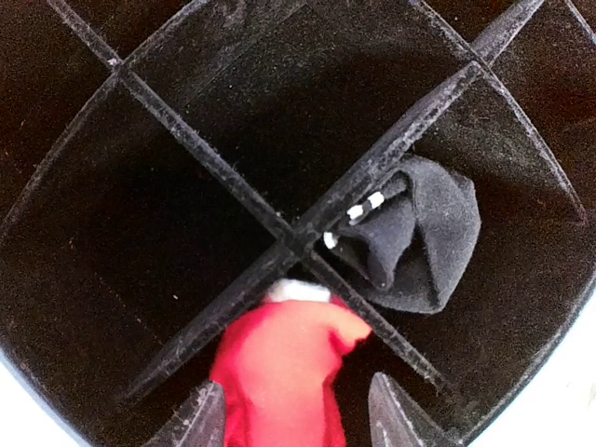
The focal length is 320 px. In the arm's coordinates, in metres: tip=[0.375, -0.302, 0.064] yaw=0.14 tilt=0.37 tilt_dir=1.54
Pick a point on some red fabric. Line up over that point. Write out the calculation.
Red fabric: pixel (277, 362)
Spot straight below the gripper: (297, 394)
Gap right in the picture: about -0.006 m
Gap up in the picture: about 0.014 m
Picture right, in the arm's axes = (cos(yaw), sin(yaw)) = (cos(0.14), sin(0.14)) = (0.990, 0.140)
Picture up, in the arm's axes = (-sin(yaw), cos(yaw)) = (-0.140, 0.990)
Move = gap right * picture right + gap up * picture up = -0.006 * (0.990, 0.140) + 0.014 * (-0.140, 0.990) = (-0.008, 0.013) m
Target = tip + move = (0.375, -0.302) + (-0.008, 0.013) = (0.367, -0.289) m
Length of the move = sqrt((-0.008)^2 + 0.013^2) = 0.015 m
Already lined up (within 0.02 m)? 0.015 < 0.02, so yes
